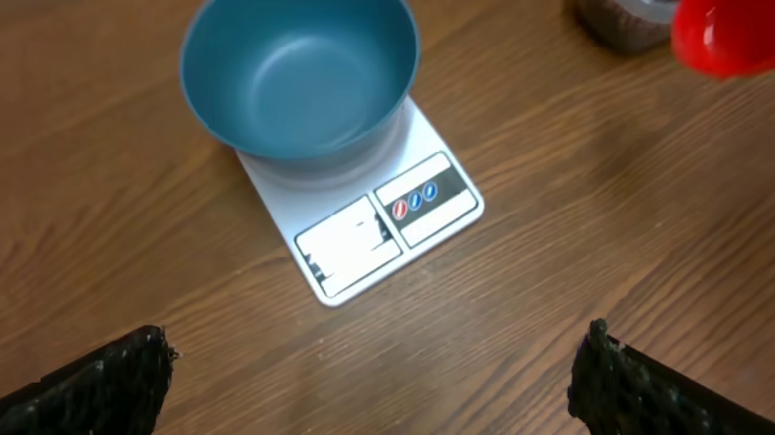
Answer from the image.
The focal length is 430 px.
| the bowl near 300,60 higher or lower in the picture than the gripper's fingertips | Higher |
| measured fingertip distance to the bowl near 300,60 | 31.1 cm |
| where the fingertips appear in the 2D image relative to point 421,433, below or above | Above |
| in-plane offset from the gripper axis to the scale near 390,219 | Right 1.0 cm, then down 9.0 cm |
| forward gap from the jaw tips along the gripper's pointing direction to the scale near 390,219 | 22.5 cm |
